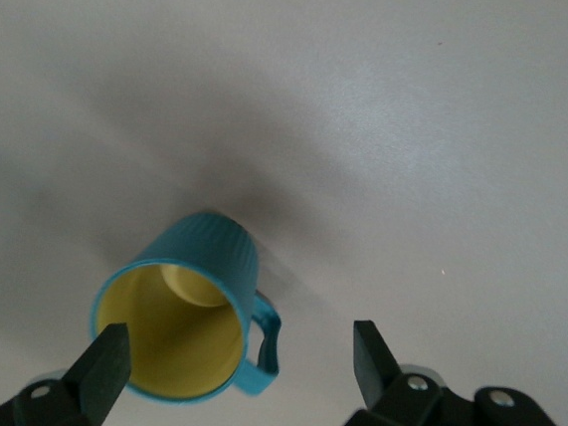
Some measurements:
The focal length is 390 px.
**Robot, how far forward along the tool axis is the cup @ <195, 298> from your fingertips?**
11.6 cm

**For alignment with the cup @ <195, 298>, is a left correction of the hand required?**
yes

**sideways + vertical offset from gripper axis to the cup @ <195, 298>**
4.1 cm left and 3.4 cm down

